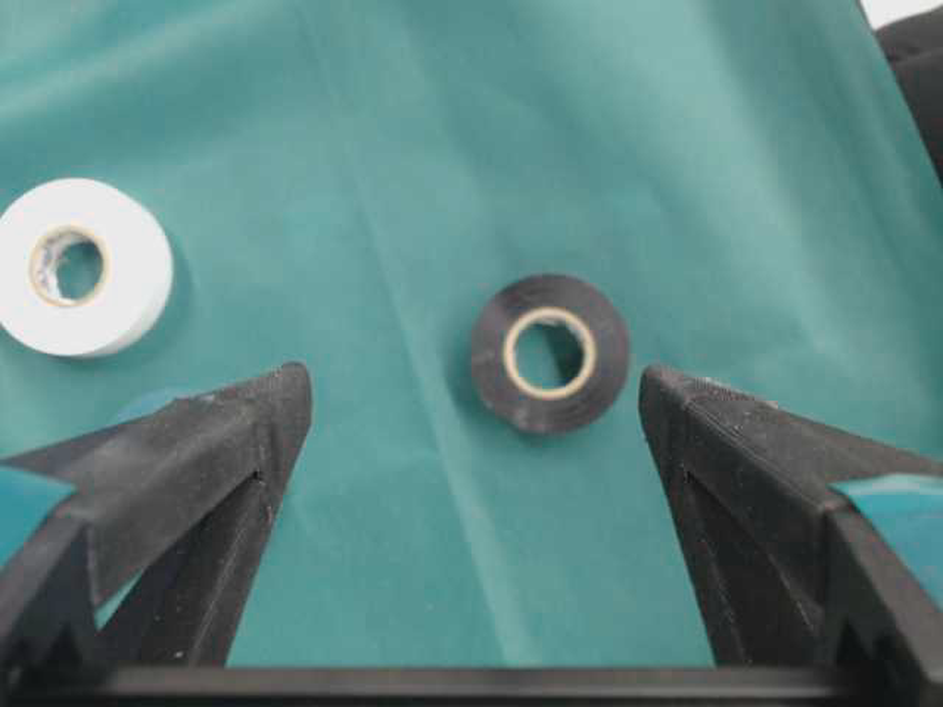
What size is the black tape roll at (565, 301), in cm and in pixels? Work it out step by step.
Real size ≈ 6.6 cm
Opposite edges: (550, 274), (550, 432)
Size in pixels = 432 - 274 = 158 px
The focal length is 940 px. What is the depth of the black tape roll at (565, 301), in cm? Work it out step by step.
Depth = focal length · real size / size in pixels = 940 · 6.6 / 158 = 39.3 cm
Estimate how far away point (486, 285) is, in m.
0.42
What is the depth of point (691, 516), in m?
0.14
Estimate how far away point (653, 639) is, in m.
0.40
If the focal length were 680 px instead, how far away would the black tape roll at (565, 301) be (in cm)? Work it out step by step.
Depth = focal length · real size / size in pixels = 680 · 6.6 / 158 = 28.4 cm
